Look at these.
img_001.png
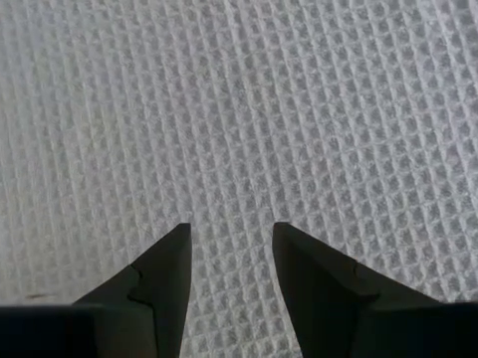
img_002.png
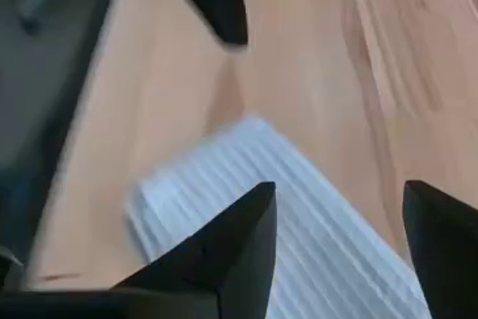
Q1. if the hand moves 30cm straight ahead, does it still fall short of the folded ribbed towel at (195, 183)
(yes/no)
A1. No.

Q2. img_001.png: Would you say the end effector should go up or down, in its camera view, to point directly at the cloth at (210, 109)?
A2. up

